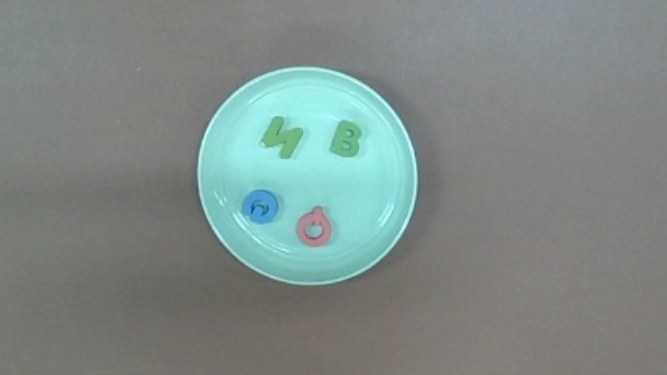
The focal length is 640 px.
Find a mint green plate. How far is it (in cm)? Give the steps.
Location: (307, 176)
Endpoints: (199, 176), (417, 176)
Size in the image = 417 - 199 = 218 px
Real size: about 19.6 cm
Distance from the camera = focal length * real size / size in the image = 640 * 19.6 / 218 = 57.5 cm
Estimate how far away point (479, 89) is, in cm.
57.4
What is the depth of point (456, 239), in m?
0.60
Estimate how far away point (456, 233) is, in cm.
60.2
